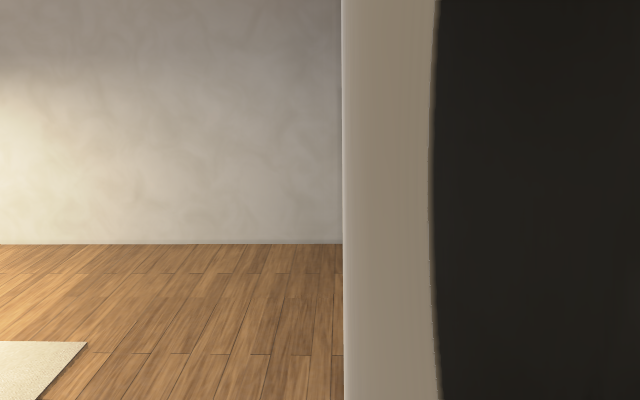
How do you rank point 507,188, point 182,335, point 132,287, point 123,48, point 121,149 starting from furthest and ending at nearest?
point 121,149, point 123,48, point 132,287, point 182,335, point 507,188

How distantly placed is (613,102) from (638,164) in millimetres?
28

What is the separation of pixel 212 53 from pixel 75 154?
1.85 metres

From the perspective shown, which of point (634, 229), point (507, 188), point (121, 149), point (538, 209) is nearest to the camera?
point (634, 229)

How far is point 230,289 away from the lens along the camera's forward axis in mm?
3825

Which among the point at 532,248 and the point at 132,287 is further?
the point at 132,287

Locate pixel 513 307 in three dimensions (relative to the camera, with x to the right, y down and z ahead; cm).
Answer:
(11.8, 6.5, 26.2)

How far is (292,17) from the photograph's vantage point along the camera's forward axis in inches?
159.62

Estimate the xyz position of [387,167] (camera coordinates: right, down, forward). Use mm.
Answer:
(6, -3, 36)

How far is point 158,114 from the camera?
439.3 centimetres

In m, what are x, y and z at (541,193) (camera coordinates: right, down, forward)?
(0.115, -0.003, 0.224)

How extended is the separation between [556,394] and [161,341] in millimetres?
3311

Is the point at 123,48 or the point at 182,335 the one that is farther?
the point at 123,48

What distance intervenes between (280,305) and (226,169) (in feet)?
5.52

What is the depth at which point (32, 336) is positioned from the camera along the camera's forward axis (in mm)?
3217

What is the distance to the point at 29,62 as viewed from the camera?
4.29 meters

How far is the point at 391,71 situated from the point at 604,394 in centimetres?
19.6

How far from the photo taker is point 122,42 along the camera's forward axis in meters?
4.19

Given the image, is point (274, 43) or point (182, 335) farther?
point (274, 43)

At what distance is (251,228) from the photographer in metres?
4.73

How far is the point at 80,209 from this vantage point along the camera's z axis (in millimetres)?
4754

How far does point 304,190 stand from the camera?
4.57 meters

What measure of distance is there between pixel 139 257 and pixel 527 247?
15.602ft
